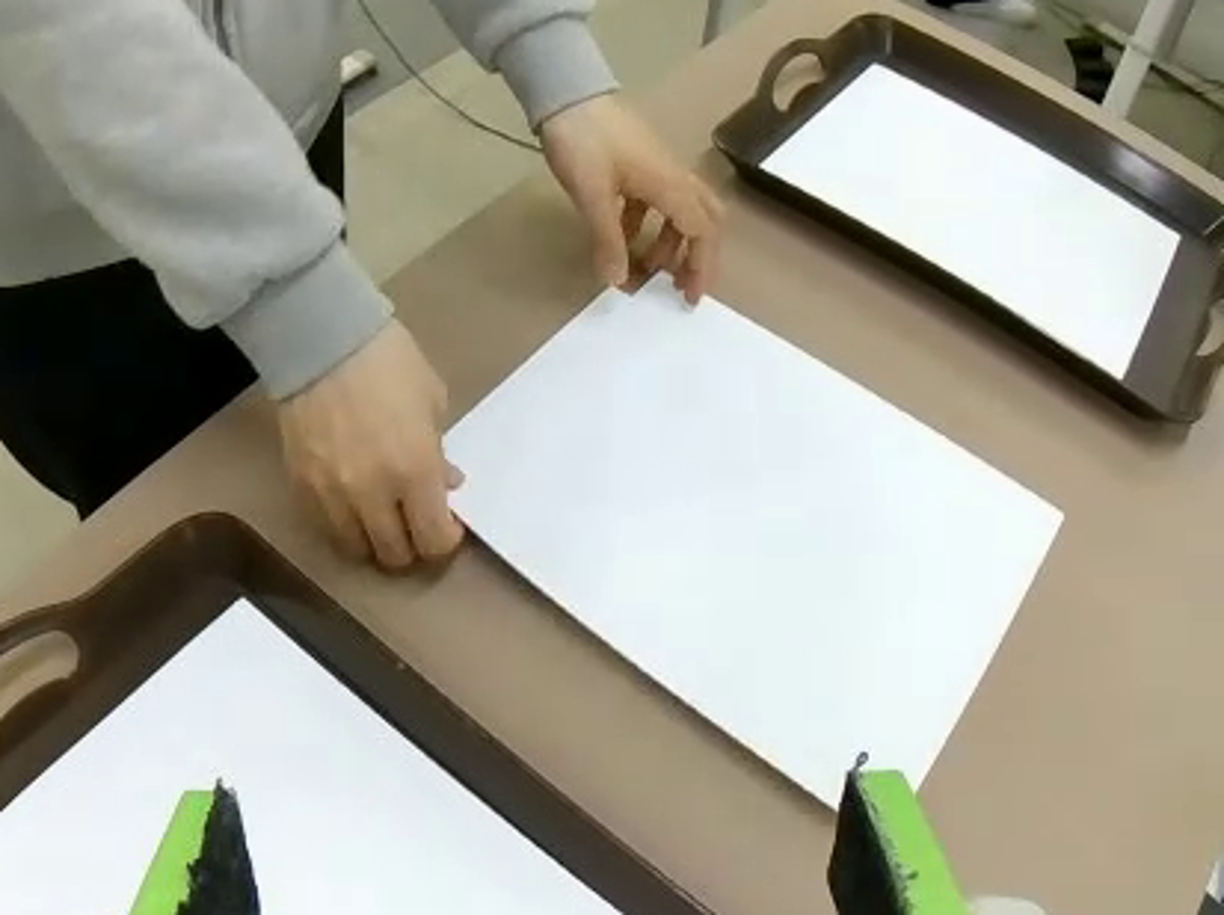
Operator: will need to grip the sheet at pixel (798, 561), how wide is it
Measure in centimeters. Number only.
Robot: 31.2
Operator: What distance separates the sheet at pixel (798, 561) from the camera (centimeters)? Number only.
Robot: 55.8
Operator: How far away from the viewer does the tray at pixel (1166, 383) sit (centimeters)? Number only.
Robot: 63.9
